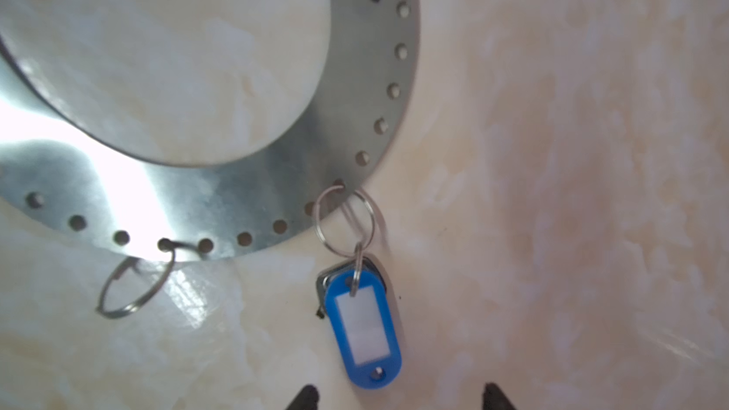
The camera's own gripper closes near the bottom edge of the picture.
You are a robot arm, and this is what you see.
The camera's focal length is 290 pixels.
Operator: How far left/right, up/down and in/out from the fingertips is the blue tag (inches)? Roughly is fine.
Robot: left 1, up 0, forward 1
